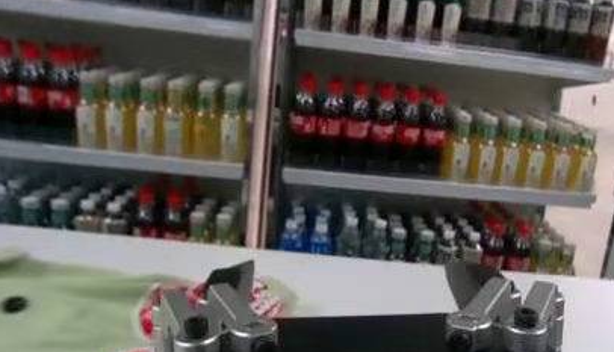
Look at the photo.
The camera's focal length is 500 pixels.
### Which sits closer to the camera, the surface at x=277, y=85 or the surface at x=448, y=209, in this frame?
surface at x=277, y=85

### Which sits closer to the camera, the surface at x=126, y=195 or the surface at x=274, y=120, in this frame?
surface at x=274, y=120

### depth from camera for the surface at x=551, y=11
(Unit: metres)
1.30

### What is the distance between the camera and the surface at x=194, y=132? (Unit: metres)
1.36

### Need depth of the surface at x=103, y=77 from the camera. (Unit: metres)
1.37

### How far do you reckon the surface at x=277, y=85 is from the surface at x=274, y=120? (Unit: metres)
0.08

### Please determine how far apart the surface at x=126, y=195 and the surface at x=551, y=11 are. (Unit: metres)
1.28

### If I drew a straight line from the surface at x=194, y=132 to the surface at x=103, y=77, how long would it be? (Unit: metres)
0.27

